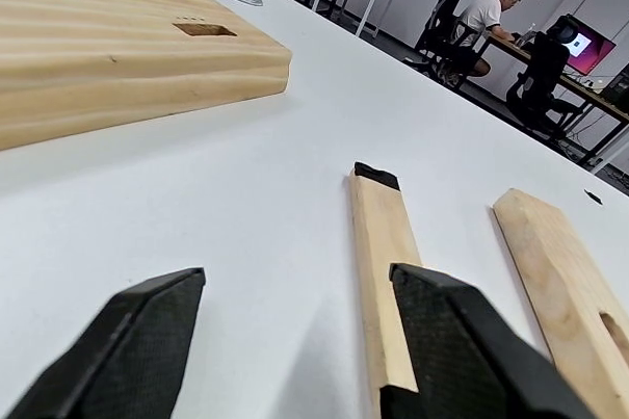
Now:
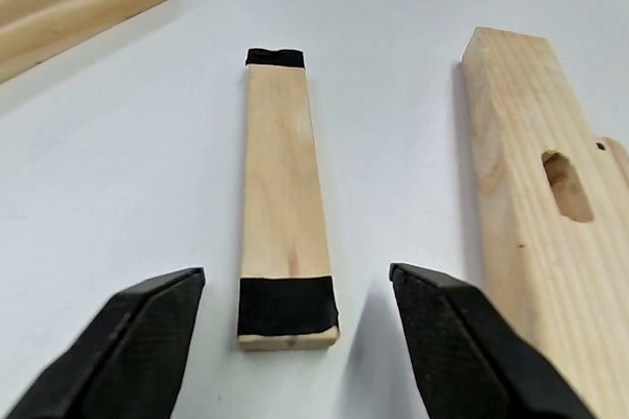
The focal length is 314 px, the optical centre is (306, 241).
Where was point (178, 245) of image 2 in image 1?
[287, 336]
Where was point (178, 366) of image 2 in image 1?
on the gripper
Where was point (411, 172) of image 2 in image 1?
hidden
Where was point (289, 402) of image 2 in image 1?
out of view
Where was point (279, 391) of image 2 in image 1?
out of view
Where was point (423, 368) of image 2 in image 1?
on the gripper
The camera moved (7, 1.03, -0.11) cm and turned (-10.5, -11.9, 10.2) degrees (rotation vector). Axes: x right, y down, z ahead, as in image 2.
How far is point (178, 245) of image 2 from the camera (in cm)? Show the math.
In image 1: (287, 336)
Lens distortion: small
With the camera's turn undone = (287, 336) rotated by (10.5, 11.9, -10.2) degrees = (364, 273)
Disparity in x = 364 − 178 = 186 px
Pixels from centre = 364 − 306 = 58 px
Depth = (focal length × move right − pixels from centre × move ahead) / disparity = (314 × 7 − 58 × (-0.11)) / 186 = (2198 − (-6.38)) / 186 = 2204.38 / 186 = 11.9 cm
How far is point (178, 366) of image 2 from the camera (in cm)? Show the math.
In image 1: it moves with the camera, so can't triangulate
Depth ≈ 8.1 cm
